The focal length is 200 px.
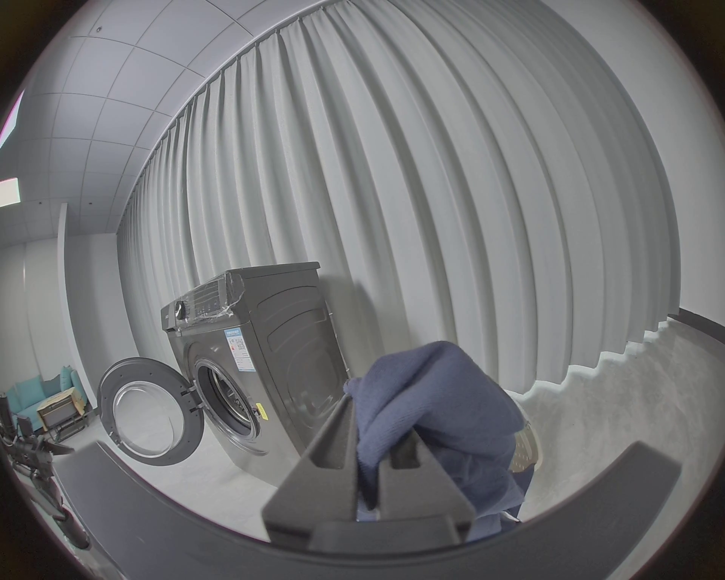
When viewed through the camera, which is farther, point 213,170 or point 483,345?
point 213,170

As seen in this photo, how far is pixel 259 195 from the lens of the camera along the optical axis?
3.270ft

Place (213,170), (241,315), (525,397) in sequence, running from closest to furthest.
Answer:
(241,315)
(525,397)
(213,170)

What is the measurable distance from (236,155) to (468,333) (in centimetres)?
160.8

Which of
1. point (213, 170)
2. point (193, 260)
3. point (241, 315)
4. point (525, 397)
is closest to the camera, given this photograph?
point (241, 315)

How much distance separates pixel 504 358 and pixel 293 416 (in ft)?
2.927

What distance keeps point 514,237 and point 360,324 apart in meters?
0.773

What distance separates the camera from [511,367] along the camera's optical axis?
0.735m

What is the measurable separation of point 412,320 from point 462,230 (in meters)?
0.442

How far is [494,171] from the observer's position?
2.018 feet

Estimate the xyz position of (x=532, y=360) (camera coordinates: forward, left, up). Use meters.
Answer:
(0.690, -0.772, -0.327)

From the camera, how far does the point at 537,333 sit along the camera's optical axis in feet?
2.254

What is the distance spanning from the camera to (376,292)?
834 mm

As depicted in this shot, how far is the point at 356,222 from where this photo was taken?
31.64 inches

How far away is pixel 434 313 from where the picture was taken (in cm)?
78.0

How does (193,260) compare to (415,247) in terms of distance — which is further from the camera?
(193,260)

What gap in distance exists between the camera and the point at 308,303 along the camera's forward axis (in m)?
0.653

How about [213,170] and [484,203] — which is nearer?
[484,203]

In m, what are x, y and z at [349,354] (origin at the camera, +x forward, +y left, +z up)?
(0.896, 0.063, -0.307)

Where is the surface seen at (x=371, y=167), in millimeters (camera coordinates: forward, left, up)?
(817, -39, 562)

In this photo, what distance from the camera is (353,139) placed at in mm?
802

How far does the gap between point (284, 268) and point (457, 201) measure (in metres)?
0.680

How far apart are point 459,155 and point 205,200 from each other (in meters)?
1.547
